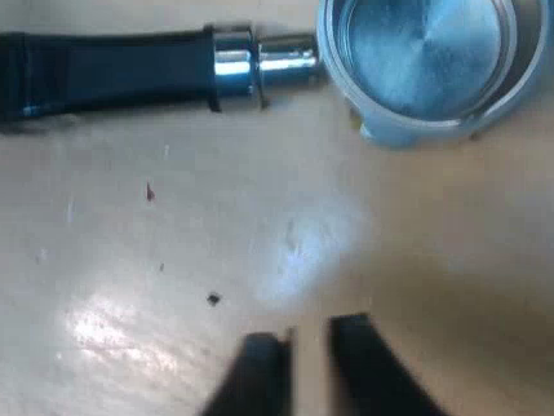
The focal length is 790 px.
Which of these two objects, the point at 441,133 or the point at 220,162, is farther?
the point at 220,162

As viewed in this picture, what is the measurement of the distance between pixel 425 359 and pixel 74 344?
4.38 inches

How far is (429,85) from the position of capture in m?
0.214

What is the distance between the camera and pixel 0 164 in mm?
258

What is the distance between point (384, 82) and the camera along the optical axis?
0.212 meters

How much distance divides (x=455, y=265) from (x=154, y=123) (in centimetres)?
10.4

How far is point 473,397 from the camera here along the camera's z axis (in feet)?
0.786

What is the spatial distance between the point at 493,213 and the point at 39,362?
0.151 meters

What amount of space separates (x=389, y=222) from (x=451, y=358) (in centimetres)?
4.5

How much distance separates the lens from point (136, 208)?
0.252 m

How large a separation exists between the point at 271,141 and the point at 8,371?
0.113m

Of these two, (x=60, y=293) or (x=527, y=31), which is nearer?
(x=527, y=31)

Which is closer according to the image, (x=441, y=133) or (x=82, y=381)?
(x=441, y=133)

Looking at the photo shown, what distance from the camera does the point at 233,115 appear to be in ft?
0.815

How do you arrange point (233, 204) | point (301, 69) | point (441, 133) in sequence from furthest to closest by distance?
point (233, 204), point (301, 69), point (441, 133)

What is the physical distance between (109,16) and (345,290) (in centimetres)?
11.5

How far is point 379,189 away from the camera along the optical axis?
0.243 metres

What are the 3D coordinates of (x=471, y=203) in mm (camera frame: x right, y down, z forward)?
(59, -1, 239)

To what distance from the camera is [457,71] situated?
214mm

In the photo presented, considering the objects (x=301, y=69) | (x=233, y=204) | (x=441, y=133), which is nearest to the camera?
(x=441, y=133)

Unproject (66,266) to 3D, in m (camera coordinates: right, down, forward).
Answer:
(-0.068, 0.019, 0.255)

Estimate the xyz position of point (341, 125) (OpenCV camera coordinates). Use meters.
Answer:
(0.020, -0.025, 0.244)

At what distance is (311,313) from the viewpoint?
0.246 m
